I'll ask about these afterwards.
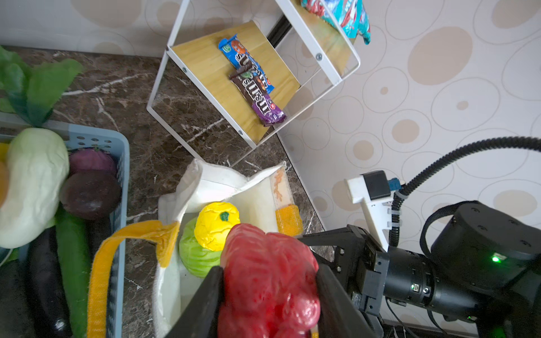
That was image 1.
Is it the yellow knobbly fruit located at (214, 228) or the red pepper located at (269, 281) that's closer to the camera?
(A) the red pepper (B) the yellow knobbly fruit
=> A
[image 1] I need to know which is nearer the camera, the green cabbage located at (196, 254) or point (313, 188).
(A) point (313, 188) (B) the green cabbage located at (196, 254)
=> B
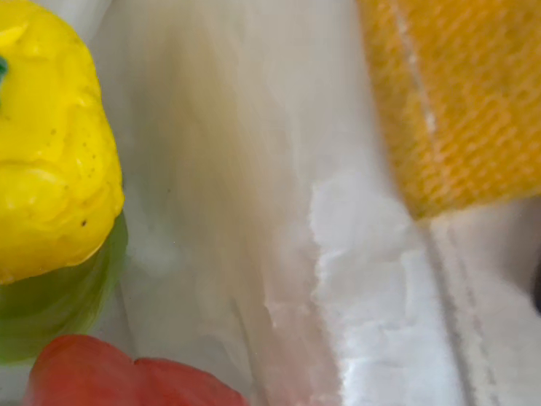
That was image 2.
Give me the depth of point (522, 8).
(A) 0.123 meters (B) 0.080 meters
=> B
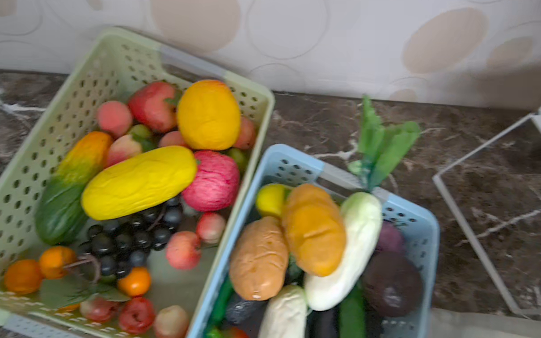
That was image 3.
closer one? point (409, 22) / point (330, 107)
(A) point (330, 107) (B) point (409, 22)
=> B
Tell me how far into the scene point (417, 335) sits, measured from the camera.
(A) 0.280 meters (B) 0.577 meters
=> A
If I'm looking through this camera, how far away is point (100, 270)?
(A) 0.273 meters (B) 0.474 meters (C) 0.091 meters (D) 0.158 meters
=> A
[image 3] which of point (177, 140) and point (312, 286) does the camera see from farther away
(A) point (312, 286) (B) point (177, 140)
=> B
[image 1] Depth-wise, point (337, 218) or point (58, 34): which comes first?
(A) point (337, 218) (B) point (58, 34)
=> B
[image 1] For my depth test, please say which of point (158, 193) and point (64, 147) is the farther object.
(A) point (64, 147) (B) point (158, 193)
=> B
